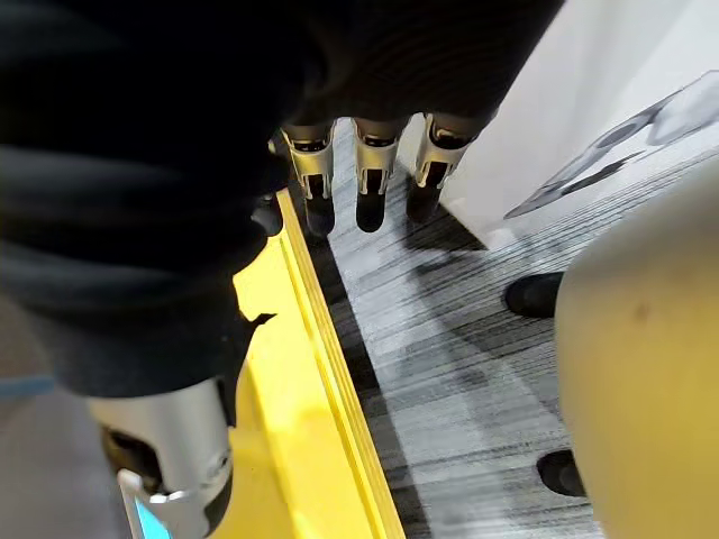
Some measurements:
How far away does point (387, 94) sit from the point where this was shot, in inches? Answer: 2.4 in
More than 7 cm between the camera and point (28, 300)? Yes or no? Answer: no
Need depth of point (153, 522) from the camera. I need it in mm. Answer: 76 mm
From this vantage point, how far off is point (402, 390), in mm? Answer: 614 mm
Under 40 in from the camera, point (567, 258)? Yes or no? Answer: yes
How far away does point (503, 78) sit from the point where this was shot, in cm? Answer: 6.4 cm
